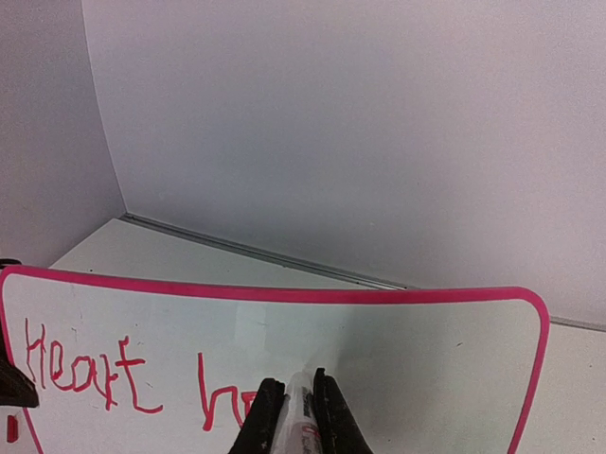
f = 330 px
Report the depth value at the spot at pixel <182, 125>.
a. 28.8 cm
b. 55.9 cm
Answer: b.
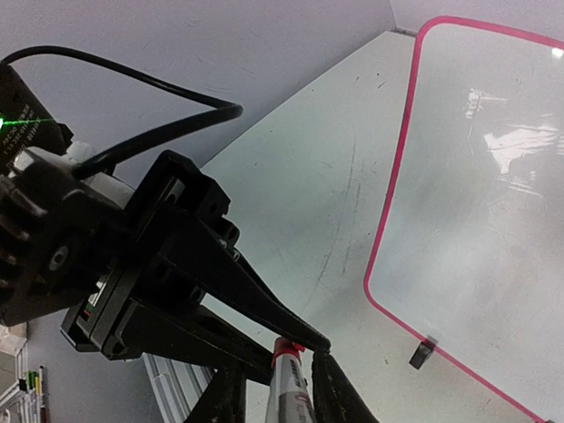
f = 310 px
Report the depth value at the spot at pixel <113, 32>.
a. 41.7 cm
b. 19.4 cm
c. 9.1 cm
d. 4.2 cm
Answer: a.
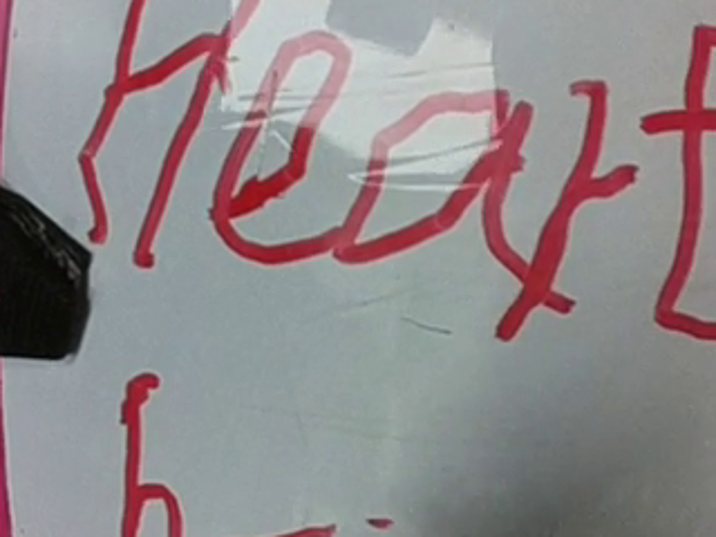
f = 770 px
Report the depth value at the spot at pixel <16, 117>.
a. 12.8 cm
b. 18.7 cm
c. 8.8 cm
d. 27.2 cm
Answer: a.
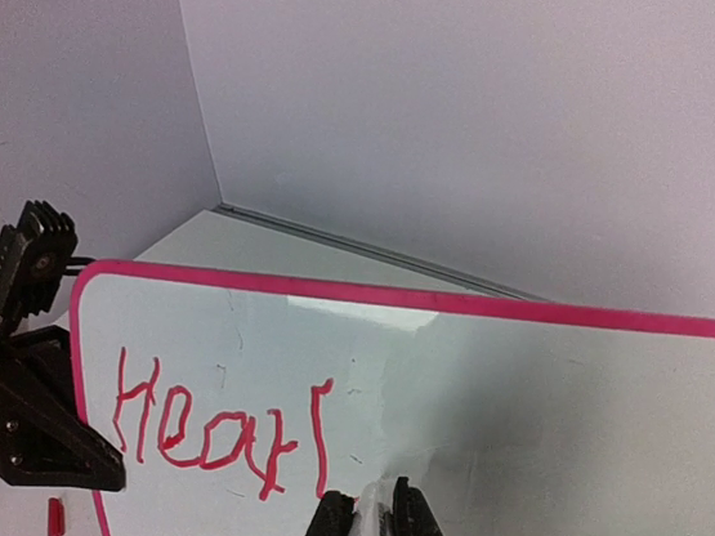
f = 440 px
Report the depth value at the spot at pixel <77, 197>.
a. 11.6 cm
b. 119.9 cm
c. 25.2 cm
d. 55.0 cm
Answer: d.
